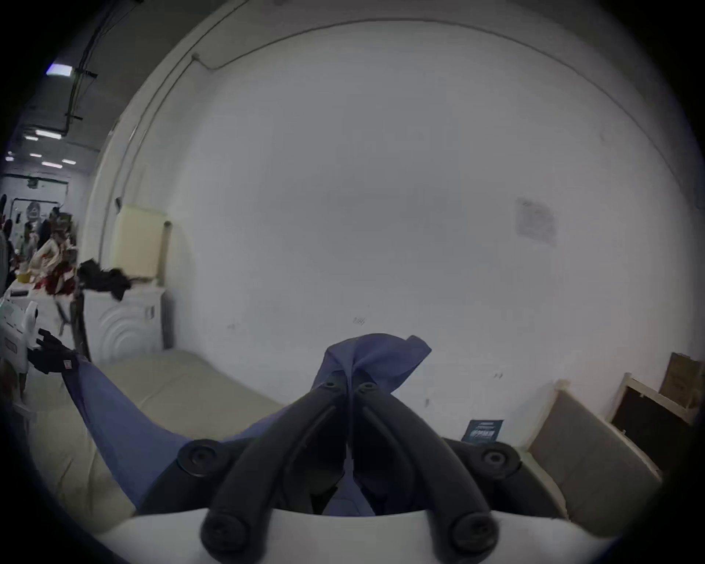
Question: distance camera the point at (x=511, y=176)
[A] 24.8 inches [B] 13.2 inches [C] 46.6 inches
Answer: A

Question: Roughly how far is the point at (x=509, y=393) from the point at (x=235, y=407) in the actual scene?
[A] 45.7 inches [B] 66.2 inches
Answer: A

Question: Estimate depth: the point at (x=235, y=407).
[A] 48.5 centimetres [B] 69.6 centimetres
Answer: B

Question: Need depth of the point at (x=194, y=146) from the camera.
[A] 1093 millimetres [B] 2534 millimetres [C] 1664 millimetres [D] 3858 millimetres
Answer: A

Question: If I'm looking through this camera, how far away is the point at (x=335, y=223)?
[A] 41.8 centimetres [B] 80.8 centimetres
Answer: B

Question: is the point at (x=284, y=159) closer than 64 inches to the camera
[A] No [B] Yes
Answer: B

